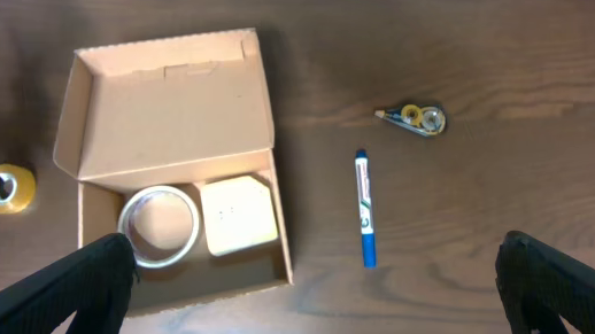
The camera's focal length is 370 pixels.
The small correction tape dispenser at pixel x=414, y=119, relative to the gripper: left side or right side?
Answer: right
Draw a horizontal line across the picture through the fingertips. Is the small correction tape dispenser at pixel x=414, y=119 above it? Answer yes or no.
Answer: yes
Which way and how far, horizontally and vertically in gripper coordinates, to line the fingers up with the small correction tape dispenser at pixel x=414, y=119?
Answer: 0.132 m right, 0.128 m down
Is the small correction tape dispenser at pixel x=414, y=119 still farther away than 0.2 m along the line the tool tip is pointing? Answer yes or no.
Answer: yes
